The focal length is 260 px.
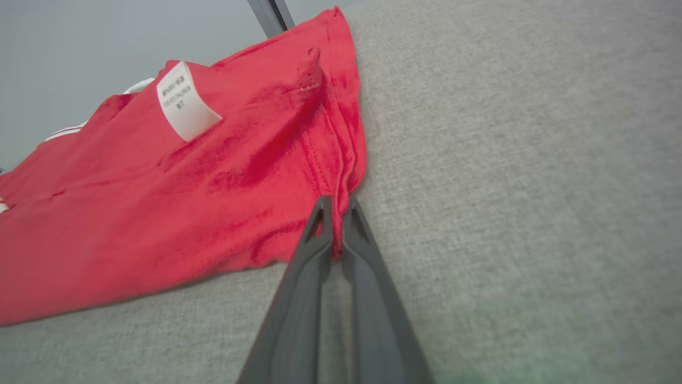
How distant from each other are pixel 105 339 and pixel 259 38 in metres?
0.589

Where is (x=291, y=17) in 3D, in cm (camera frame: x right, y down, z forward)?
(-10.1, -35.2, 53.1)

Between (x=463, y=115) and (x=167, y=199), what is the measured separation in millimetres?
140

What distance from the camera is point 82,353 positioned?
0.104 metres

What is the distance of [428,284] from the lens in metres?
0.080

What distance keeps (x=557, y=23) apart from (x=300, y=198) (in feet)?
0.533

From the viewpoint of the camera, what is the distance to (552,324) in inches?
2.60

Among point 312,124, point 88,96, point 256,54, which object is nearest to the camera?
point 312,124

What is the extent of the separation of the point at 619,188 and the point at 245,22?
0.624m

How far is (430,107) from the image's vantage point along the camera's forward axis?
122 mm

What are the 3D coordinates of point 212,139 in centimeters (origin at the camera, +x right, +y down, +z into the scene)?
(-6.1, -2.3, 12.4)

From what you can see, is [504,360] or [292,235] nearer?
[504,360]

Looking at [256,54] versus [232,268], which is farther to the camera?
[256,54]

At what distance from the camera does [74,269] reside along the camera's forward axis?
120mm

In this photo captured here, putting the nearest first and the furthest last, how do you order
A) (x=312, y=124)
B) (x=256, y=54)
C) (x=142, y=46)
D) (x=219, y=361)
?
(x=219, y=361) < (x=312, y=124) < (x=256, y=54) < (x=142, y=46)

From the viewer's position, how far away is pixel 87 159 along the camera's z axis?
0.596 feet

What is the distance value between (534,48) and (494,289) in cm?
12.3

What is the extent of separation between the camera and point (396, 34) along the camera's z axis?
17.5 cm

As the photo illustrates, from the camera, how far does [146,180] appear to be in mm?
147

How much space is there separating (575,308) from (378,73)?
0.447ft

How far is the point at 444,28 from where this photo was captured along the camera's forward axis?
0.530 ft

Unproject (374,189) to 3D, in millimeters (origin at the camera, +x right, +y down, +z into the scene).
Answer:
(14, 0, 105)

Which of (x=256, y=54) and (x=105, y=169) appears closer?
(x=105, y=169)
